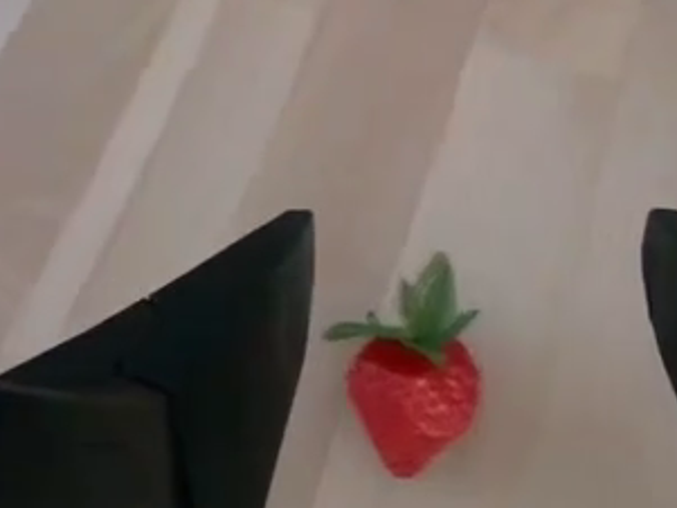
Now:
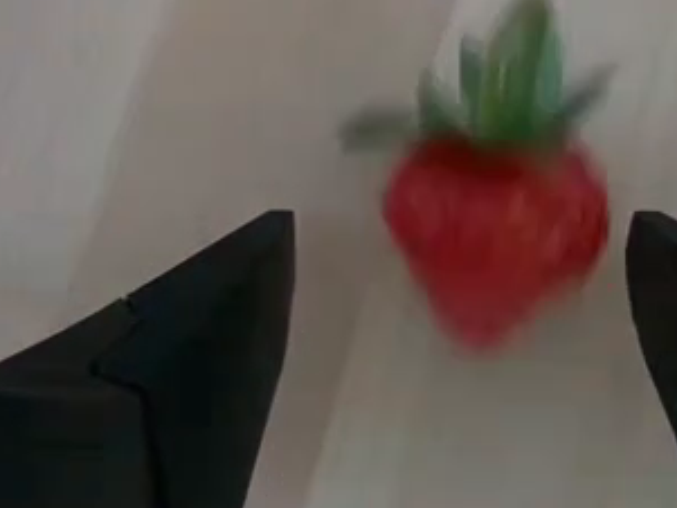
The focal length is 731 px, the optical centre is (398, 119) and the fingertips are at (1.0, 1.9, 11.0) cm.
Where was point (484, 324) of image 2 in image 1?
[406, 462]
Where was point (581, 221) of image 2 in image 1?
[457, 397]
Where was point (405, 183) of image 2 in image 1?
[360, 369]
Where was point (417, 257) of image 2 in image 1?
[366, 417]
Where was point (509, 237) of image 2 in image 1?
[416, 405]
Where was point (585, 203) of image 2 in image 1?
[460, 386]
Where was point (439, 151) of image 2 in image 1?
[381, 349]
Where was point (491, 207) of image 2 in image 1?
[412, 386]
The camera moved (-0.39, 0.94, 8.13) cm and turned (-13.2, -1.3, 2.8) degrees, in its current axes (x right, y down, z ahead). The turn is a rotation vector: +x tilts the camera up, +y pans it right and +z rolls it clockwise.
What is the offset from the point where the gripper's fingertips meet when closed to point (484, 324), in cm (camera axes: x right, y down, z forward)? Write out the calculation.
Same point in image 1: (406, 462)
Lens distortion: small
Without the rotation = (406, 462) rotated by (13.2, 1.3, -2.8) degrees = (433, 273)
Disparity in x = 433 − 484 = -51 px
Pixels from centre = 433 − 398 = 35 px
Depth = (focal length × move right − pixels from centre × move ahead) / disparity = (731 × (-0.39) − 35 × 8.13) / (-51) = (-285.09 − 284.55) / (-51) = -569.64 / (-51) = 11.2 cm
Right of the camera = (x − centre x) × depth / focal length = (484 − 398) × 11.2 / 731 = 1.3 cm
Down from the camera = (y − centre y) × depth / focal length = (324 − 119) × 11.2 / 731 = 3.1 cm
From the fingertips = (right, down, depth) − fingertips = (1.3, 3.1, 11.2) − (1.0, 1.9, 11.0) = (0.3, 1.2, 0.2) cm
Between the fingers? maybe
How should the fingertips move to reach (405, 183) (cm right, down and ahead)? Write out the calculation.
Same point in image 1: (360, 369)
Lens distortion: small, but the point shifts too little to triangulate reliably
Depth by eye ≈ 11.0 cm
Right of the camera = (x − centre x) × depth / focal length = (405 − 398) × 11.0 / 731 = 0.1 cm
Down from the camera = (y − centre y) × depth / focal length = (183 − 119) × 11.0 / 731 = 1.0 cm
From the fingertips = (right, down, depth) − fingertips = (0.1, 1.0, 11.0) − (1.0, 1.9, 11.0) = (-0.9, -0.9, 0.0) cm
Between the fingers? yes
